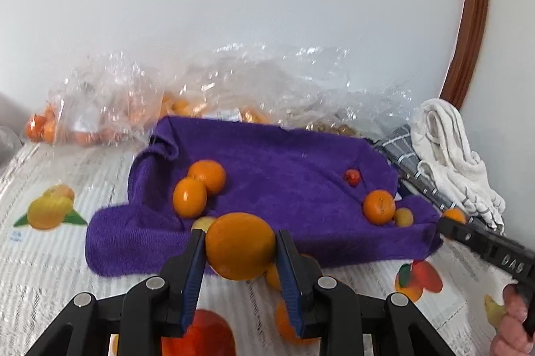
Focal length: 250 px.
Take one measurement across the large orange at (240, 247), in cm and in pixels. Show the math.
Actual span ~ 3.2 cm
Edge pixels: (240, 212), (240, 280)
Span in pixels = 280 - 212 = 68 px
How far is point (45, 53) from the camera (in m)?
0.305
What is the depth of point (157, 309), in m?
0.068
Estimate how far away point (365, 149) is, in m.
0.369
